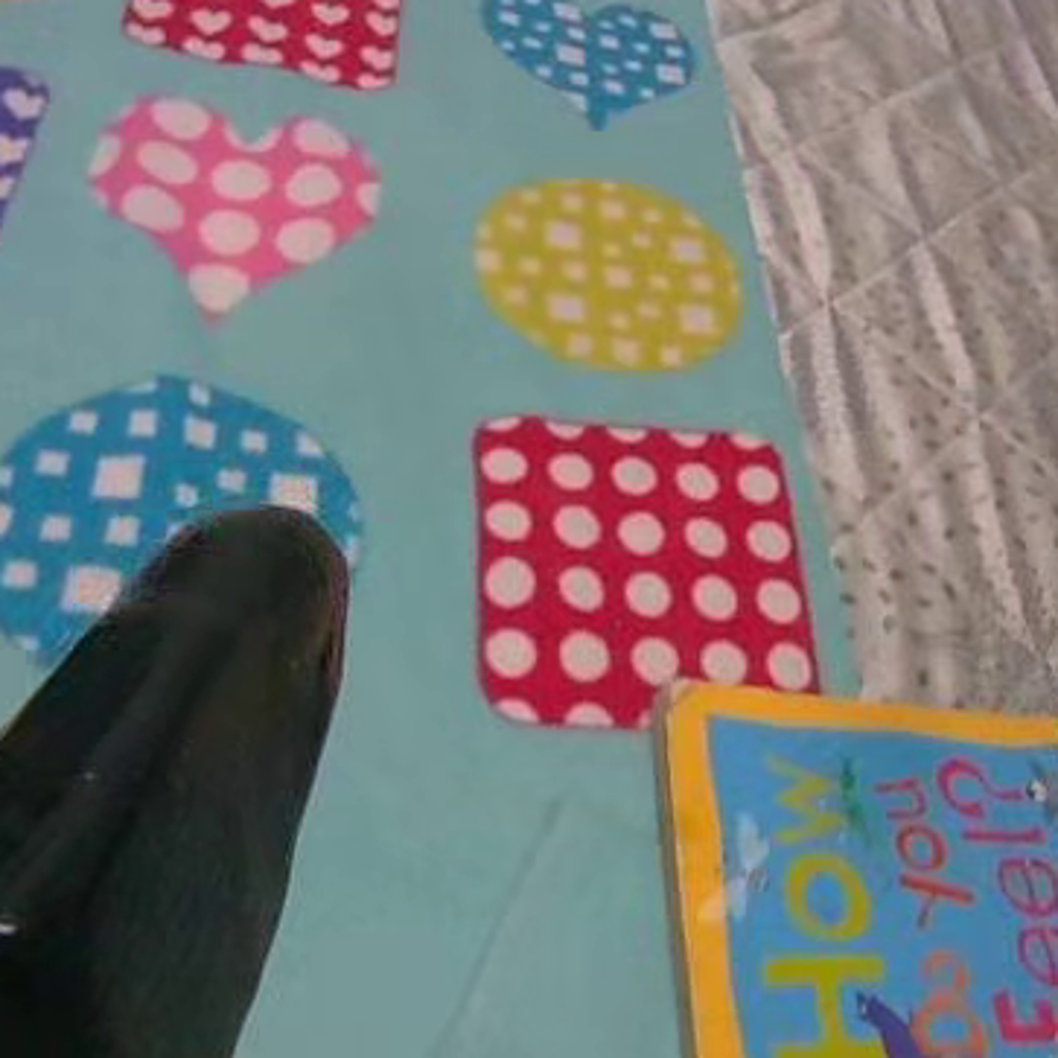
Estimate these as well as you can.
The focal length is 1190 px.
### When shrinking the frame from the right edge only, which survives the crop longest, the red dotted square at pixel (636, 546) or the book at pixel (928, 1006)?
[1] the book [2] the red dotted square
2

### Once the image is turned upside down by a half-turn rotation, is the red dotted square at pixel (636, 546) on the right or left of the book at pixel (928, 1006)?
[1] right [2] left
1

